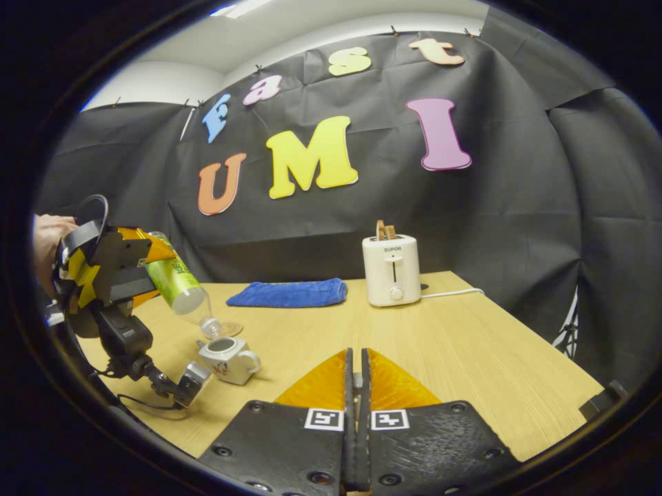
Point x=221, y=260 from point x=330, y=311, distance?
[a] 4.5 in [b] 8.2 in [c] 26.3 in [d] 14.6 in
c
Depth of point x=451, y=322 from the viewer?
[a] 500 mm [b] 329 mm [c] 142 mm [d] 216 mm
b
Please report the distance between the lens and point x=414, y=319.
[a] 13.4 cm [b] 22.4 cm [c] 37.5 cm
c
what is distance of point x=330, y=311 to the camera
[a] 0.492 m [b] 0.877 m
a
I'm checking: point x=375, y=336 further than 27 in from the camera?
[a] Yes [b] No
b
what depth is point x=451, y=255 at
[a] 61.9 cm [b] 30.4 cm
a
